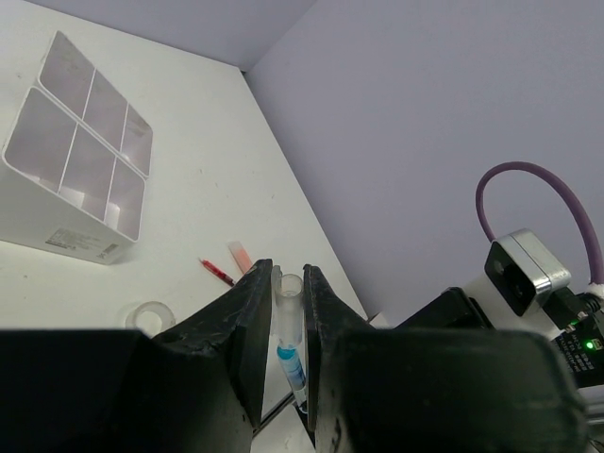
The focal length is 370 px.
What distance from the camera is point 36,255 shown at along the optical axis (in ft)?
1.309

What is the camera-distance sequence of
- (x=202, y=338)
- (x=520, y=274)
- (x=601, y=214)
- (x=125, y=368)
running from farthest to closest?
(x=601, y=214) → (x=520, y=274) → (x=202, y=338) → (x=125, y=368)

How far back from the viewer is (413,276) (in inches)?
32.43

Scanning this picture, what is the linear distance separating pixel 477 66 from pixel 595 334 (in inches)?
23.55

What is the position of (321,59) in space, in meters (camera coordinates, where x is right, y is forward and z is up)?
(0.045, 0.856, 0.394)

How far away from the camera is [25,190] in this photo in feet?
1.040

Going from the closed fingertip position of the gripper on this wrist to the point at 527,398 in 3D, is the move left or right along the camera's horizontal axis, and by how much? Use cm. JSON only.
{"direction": "right", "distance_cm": 2.5}

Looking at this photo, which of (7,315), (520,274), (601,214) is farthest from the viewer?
(601,214)

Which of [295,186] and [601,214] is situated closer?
[601,214]

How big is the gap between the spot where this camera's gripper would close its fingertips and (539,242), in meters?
0.172

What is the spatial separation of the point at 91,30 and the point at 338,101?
0.497 metres

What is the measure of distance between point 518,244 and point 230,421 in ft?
0.725

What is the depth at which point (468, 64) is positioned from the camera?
2.290ft

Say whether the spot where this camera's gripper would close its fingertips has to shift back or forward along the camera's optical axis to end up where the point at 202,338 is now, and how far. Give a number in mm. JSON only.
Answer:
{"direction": "back", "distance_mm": 76}

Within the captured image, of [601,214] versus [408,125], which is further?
[408,125]

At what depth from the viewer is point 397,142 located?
79.3cm

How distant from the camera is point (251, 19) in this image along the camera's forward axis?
789mm

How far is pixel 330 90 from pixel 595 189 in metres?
0.554

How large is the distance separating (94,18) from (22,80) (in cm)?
20.9

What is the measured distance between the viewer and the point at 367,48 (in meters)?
0.795

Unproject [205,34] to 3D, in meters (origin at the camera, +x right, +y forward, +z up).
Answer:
(-0.202, 0.767, 0.408)

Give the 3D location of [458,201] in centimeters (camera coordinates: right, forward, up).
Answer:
(31.6, 74.9, 5.7)

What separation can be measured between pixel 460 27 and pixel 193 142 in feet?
1.788

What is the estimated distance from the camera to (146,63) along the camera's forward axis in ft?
2.205

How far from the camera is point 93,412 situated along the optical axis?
3.0 cm

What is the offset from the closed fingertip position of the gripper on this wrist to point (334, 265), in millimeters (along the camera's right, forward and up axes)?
(80, 695, -65)

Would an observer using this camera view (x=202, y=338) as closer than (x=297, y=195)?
Yes
